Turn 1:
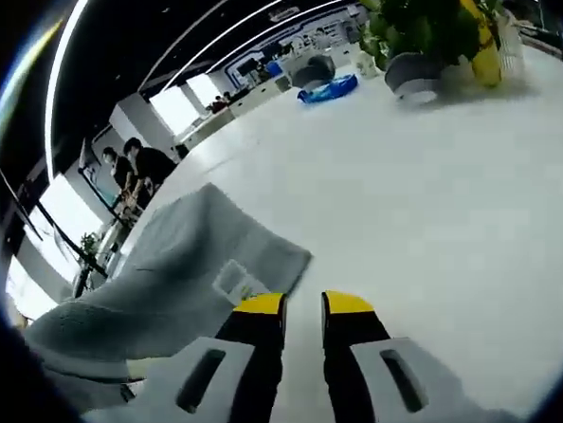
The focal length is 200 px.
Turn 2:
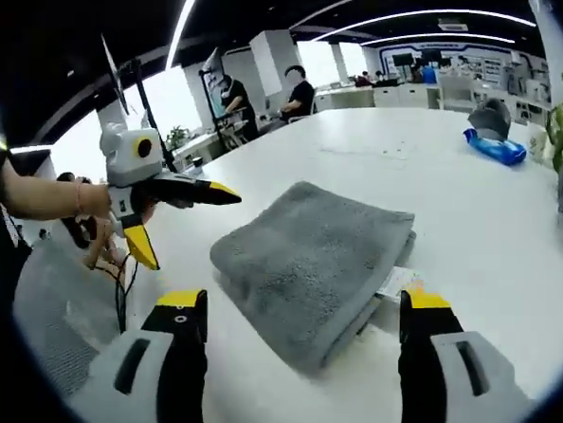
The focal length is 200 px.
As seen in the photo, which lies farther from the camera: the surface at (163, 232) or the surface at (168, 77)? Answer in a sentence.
Of the pair the surface at (163, 232) and the surface at (168, 77), the one farther out is the surface at (168, 77).
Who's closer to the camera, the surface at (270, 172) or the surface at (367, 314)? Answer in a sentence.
Of the surface at (270, 172) and the surface at (367, 314), the lower depth value goes to the surface at (367, 314).
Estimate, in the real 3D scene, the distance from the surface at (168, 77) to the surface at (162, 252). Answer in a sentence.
The direct distance between the surface at (168, 77) and the surface at (162, 252) works out to 467.9 centimetres.
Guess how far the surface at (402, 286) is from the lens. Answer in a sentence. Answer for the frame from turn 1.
The surface at (402, 286) has a depth from the camera of 11.1 centimetres.
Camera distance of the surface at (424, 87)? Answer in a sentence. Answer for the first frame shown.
The camera is separated from the surface at (424, 87) by 21.0 centimetres.
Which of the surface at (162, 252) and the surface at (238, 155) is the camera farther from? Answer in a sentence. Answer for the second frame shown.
Of the surface at (162, 252) and the surface at (238, 155), the one farther from the camera is the surface at (238, 155).
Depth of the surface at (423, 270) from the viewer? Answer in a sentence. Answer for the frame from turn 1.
The range from the camera to the surface at (423, 270) is 10.8 centimetres.
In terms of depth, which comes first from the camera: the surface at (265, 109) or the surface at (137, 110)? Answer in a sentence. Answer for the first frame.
Between the surface at (265, 109) and the surface at (137, 110), the one closer to the camera is the surface at (265, 109).
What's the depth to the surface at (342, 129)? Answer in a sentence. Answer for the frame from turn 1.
The surface at (342, 129) is at a depth of 29.6 centimetres.
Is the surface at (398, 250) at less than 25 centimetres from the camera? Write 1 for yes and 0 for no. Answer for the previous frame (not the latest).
1
